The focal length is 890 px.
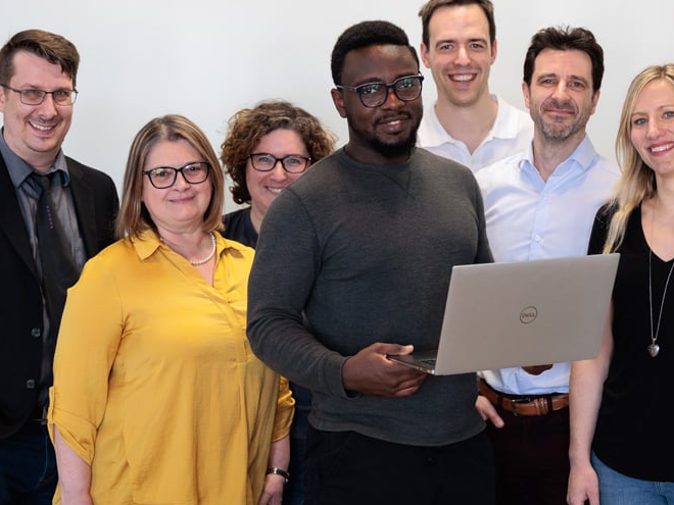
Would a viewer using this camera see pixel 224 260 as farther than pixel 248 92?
No

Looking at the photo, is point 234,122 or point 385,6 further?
point 385,6

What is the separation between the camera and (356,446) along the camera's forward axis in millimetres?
1965

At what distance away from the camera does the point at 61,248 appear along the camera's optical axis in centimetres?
257

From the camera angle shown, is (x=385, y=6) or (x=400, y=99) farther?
(x=385, y=6)

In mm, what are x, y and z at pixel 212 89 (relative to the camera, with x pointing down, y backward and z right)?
(-638, -3506, -484)

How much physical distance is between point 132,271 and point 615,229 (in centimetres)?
124

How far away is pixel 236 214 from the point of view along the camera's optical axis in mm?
2863

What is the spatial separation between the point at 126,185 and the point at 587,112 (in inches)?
54.2

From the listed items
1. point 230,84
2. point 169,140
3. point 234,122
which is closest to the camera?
point 169,140

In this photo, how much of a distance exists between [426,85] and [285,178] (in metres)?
1.12

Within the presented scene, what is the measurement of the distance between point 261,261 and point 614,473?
3.40 ft

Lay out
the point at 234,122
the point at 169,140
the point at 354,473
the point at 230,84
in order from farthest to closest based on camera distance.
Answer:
the point at 230,84
the point at 234,122
the point at 169,140
the point at 354,473

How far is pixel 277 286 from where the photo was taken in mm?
1961

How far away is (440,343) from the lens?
5.70 ft

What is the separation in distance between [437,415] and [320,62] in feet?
6.31

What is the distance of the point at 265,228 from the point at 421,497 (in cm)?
69

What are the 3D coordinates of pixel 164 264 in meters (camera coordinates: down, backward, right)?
(0.03, -2.27, -0.44)

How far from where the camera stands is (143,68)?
3.46 m

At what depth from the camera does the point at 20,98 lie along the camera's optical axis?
257cm

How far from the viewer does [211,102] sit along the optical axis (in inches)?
138

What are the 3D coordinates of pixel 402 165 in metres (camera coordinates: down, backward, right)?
(-0.20, -2.07, 0.15)

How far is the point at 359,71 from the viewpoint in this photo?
202 cm
